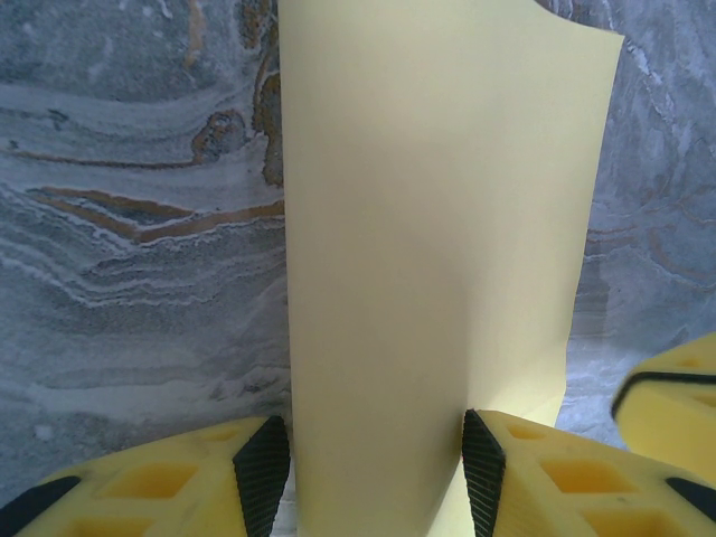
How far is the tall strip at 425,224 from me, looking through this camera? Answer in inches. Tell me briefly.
The tall strip at 425,224 has a depth from the camera of 3.4 inches.
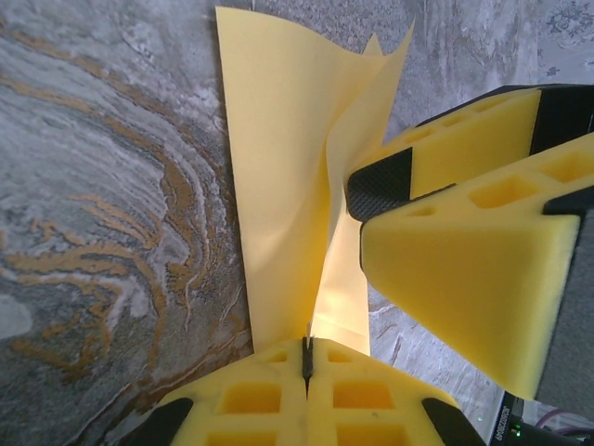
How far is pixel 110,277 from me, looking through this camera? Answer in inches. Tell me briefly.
Pixel 110,277 has a depth from the camera of 2.4 inches.
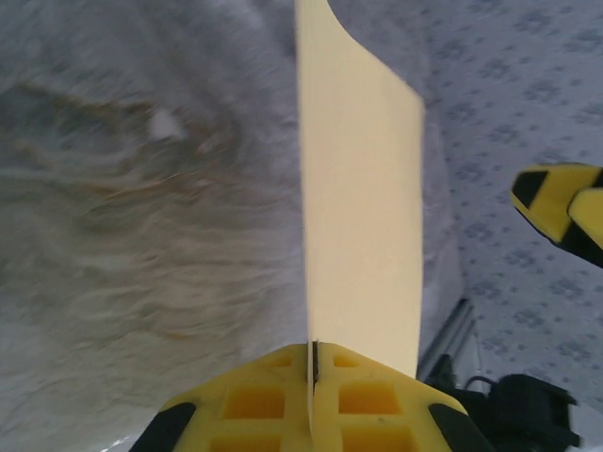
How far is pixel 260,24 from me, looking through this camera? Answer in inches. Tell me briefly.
Pixel 260,24 has a depth from the camera of 10.9 inches.
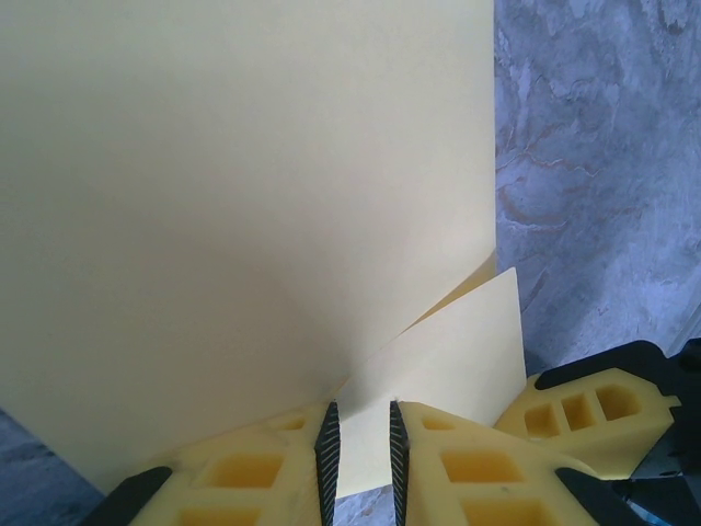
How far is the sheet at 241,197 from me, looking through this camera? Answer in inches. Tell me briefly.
The sheet at 241,197 has a depth from the camera of 2.6 inches.
